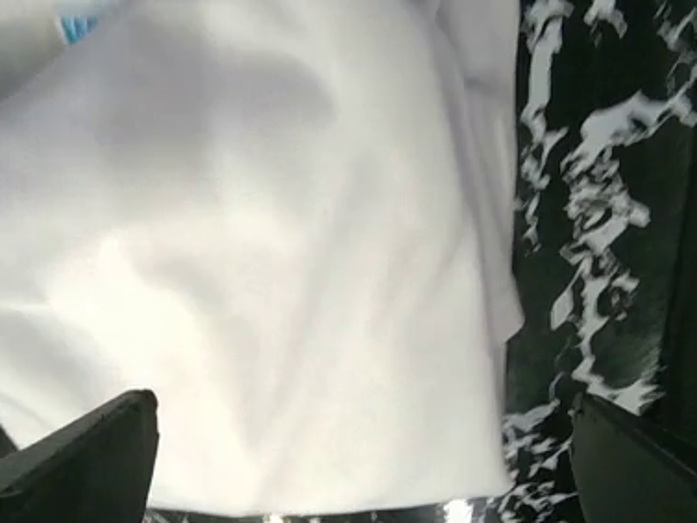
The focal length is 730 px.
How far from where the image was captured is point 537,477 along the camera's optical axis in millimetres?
299

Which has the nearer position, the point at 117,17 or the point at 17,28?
the point at 117,17

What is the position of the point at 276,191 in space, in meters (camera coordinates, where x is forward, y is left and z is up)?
(0.195, 0.019, 0.018)

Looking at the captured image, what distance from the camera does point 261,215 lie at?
198 mm

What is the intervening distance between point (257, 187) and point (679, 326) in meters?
0.156

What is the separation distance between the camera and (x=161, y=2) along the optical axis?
0.195 m

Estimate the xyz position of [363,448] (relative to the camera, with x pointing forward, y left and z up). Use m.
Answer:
(0.244, -0.005, -0.064)

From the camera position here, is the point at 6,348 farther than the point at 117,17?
Yes

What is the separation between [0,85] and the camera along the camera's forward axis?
229 mm

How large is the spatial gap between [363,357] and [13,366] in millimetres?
111

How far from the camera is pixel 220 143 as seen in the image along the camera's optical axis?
0.627 ft

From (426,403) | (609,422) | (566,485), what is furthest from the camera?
(566,485)

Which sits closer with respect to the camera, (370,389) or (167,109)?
(167,109)

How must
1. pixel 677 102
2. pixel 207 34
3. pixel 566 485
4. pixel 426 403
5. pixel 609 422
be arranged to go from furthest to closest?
pixel 566 485, pixel 426 403, pixel 677 102, pixel 207 34, pixel 609 422

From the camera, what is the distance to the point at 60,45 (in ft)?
0.724

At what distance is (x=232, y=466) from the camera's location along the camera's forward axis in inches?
9.79

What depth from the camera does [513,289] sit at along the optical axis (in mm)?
237

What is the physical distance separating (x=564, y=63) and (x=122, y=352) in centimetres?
15.6

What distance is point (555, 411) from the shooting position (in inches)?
10.94

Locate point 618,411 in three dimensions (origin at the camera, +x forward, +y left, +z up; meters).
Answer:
(0.131, -0.050, -0.028)

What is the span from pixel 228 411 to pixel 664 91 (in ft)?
0.540

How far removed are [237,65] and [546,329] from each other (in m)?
0.142
